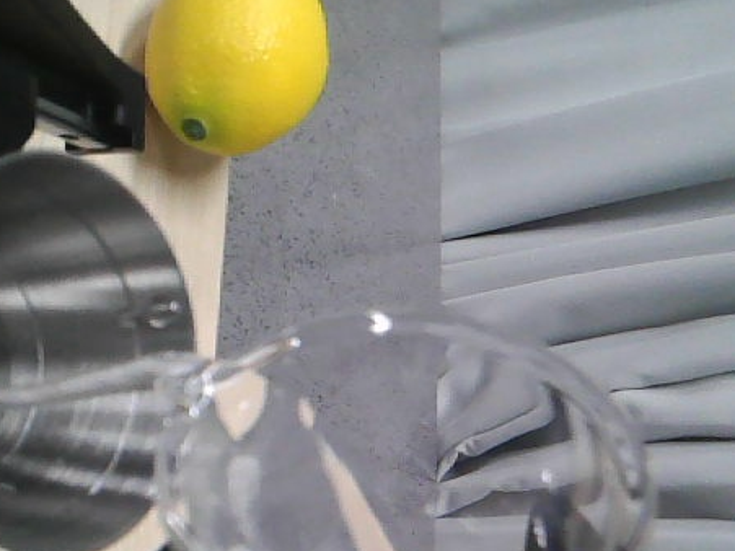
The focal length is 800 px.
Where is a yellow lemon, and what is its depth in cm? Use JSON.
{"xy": [235, 51], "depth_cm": 26.6}
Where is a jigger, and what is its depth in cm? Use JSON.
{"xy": [33, 370], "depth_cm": 11.8}
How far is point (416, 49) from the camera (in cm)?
66.2
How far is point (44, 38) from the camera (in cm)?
15.9
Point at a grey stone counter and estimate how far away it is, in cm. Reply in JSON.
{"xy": [343, 206], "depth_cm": 50.1}
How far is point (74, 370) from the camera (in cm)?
11.9
